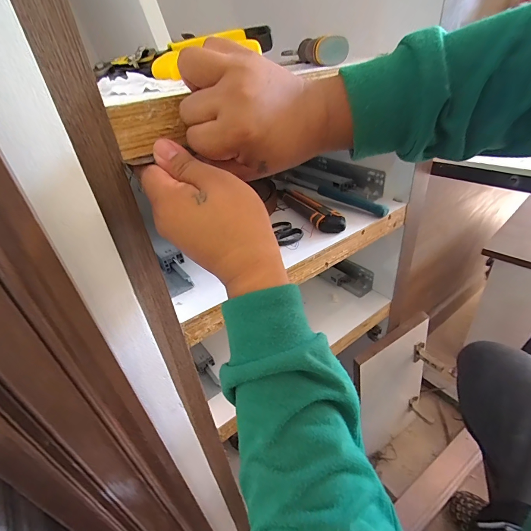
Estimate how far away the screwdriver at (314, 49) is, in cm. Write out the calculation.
Edge pixels: (281, 52), (348, 52)
Real size parallel to the image plane ≈ 9.1 cm
Apparent size = 348 - 281 = 67 px
Focal length ≈ 310 px
Distance = focal length * real size / apparent size = 310 * 9.1 / 67 = 42.1 cm
